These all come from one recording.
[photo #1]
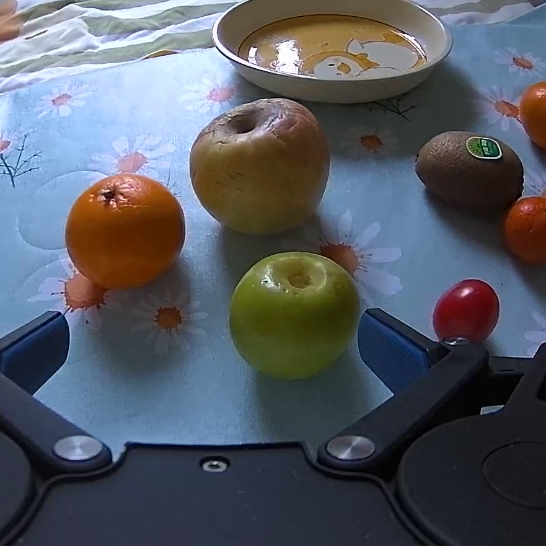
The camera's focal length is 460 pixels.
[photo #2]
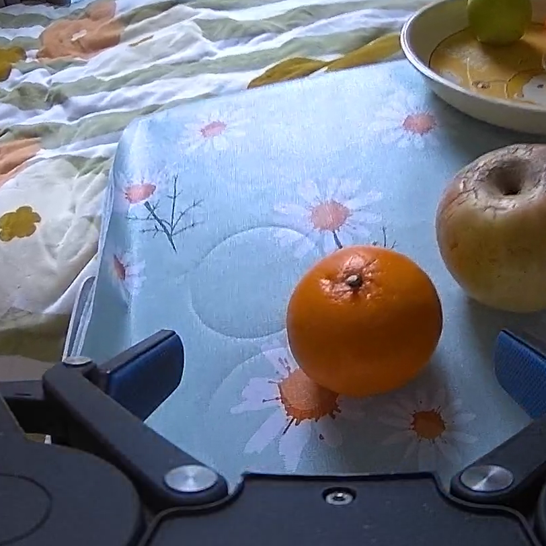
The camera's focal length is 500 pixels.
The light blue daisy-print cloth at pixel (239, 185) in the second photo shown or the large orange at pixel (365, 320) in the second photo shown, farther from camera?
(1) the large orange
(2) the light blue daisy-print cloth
(2)
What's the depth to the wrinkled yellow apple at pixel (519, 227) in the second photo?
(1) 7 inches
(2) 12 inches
(1)
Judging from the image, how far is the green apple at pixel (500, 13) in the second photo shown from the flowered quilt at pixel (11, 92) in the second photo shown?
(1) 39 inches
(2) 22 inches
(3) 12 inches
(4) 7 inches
(1)
